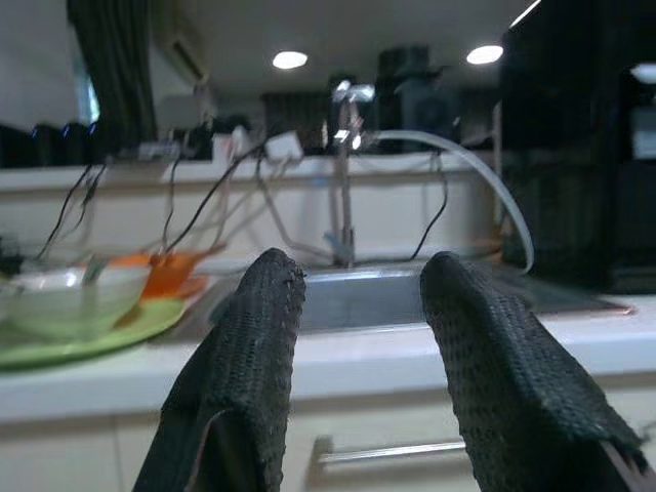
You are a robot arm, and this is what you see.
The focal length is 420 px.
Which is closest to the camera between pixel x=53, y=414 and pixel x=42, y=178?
That would be pixel x=53, y=414.
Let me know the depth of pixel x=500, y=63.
Depth: 807 millimeters.
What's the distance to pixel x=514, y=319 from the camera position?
Maybe 70 millimeters.
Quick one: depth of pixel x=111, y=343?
Approximately 420 millimeters.
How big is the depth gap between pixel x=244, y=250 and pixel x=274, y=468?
Around 859 millimeters deeper.
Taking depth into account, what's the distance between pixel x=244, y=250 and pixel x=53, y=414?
About 589 millimeters, straight-line.
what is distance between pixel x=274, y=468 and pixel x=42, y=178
It's about 1020 millimeters.
